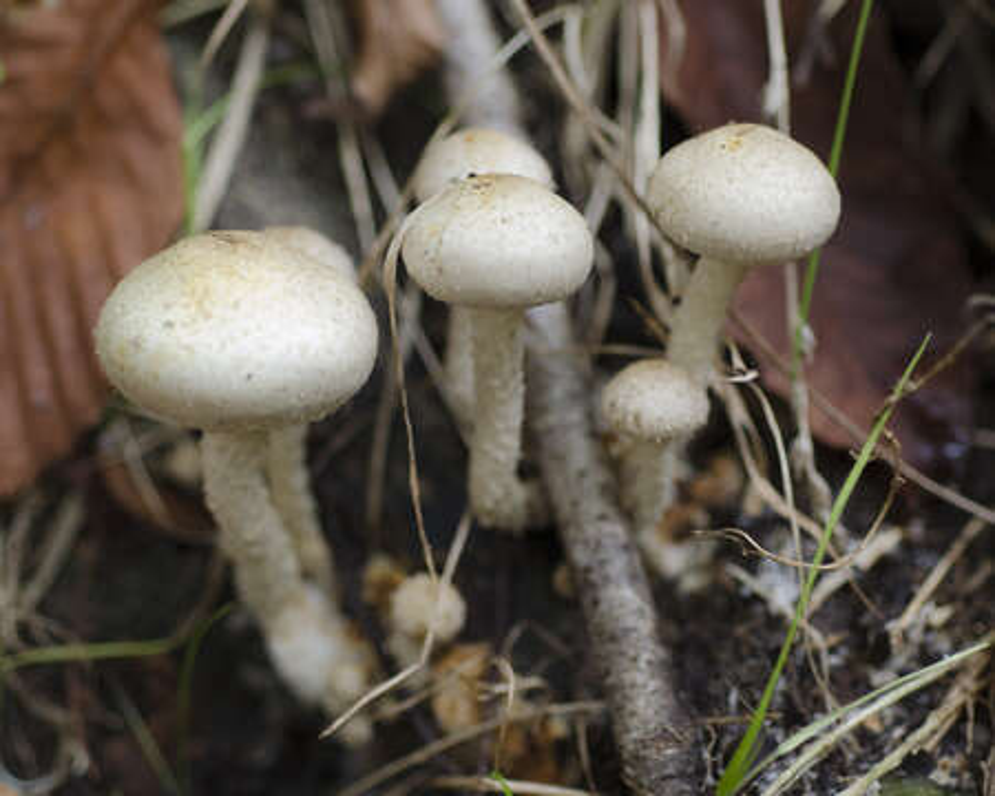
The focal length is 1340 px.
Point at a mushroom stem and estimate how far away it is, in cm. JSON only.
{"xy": [279, 578], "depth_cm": 18.0}
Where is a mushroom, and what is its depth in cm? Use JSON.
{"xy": [237, 392], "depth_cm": 13.9}
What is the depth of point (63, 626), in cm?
20.4
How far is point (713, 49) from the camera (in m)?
0.20
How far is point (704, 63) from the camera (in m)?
0.20
